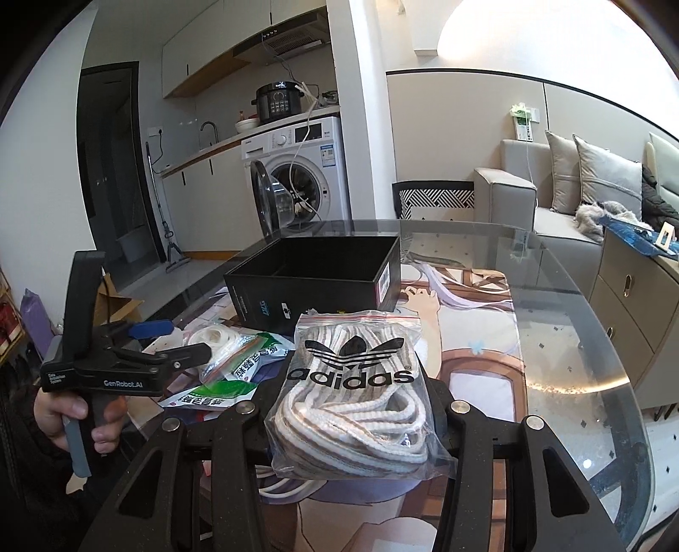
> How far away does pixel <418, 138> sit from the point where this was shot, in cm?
140.5
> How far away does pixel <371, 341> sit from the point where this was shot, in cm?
11.5
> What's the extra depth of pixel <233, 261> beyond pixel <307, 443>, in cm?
48.1
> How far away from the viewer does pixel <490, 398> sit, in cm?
17.7
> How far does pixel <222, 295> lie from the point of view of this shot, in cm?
39.4
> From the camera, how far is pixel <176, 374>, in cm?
23.7
